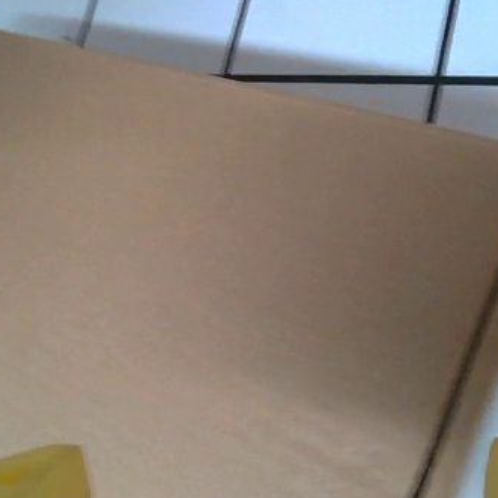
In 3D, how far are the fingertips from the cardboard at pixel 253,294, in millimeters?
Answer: Around 97 mm, I'd say.
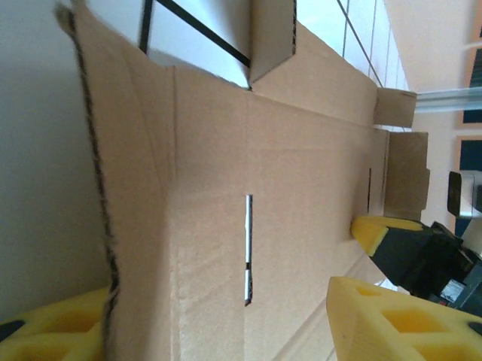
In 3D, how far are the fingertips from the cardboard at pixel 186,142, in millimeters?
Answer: Around 57 mm, I'd say.
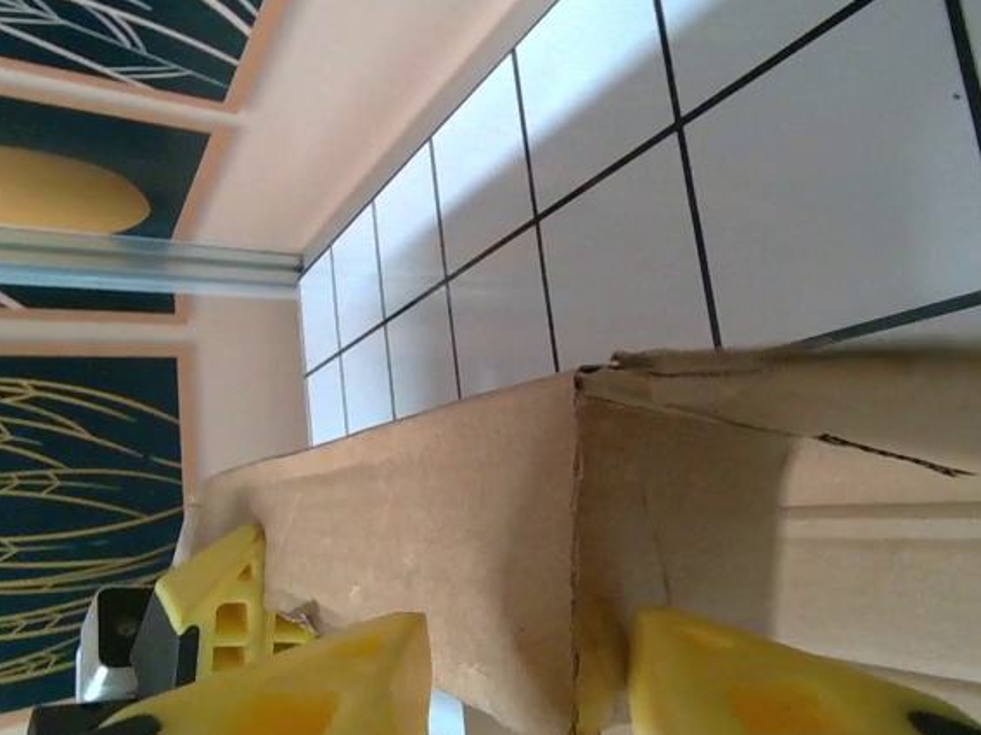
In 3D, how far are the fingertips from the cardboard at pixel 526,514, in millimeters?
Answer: Around 18 mm, I'd say.
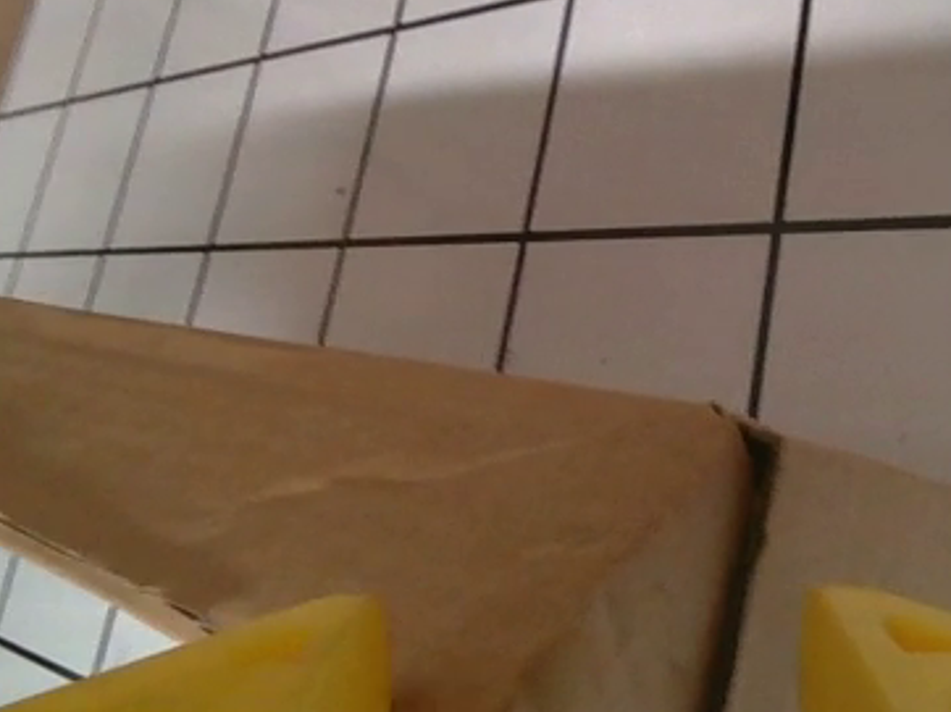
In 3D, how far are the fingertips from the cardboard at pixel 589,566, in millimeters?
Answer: Around 13 mm, I'd say.
